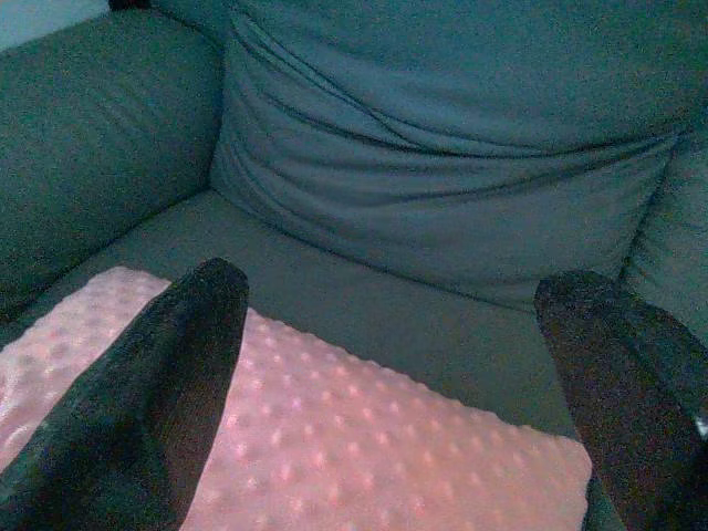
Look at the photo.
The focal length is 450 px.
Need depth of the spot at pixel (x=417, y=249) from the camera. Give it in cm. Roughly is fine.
48

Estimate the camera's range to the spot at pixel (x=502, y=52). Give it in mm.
391

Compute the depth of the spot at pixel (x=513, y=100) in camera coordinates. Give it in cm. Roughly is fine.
41

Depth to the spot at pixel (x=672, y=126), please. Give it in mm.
420

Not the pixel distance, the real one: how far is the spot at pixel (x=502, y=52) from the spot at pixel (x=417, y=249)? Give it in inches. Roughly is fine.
8

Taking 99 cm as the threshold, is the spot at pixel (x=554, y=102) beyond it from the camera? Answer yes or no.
no

